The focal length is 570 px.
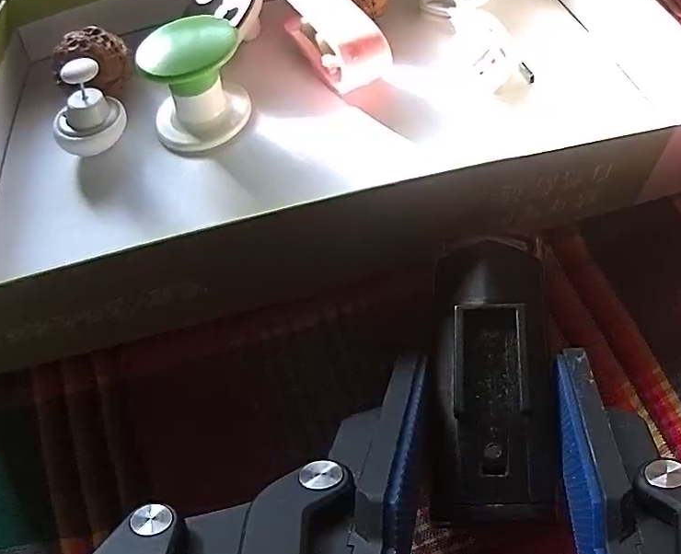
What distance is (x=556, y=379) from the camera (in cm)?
10.9

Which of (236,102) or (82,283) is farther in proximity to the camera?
(236,102)

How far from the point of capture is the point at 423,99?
182 mm

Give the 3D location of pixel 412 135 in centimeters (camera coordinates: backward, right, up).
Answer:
(-17.4, 2.2, 4.4)

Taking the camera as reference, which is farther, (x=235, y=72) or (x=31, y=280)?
(x=235, y=72)

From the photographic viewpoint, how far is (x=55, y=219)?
16.5cm

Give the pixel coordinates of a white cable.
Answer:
[490,48]

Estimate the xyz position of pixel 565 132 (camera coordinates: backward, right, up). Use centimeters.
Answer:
(-17.1, 7.3, 4.8)

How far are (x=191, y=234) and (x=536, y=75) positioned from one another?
140 mm

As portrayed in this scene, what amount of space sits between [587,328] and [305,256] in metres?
0.074

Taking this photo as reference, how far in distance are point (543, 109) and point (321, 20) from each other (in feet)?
0.267

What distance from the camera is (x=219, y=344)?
5.58 inches

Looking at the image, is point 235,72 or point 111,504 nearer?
point 111,504

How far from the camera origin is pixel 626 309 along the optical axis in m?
0.138

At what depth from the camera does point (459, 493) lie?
0.103 metres

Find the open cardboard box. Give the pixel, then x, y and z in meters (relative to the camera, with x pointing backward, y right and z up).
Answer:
[326, 223], at (-0.122, -0.003, 0.011)

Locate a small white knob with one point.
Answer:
(86,121)

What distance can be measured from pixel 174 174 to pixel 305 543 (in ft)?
0.420

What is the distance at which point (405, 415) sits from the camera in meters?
0.099

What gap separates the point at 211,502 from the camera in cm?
12.2

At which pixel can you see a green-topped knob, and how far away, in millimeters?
(189, 75), 151 millimeters
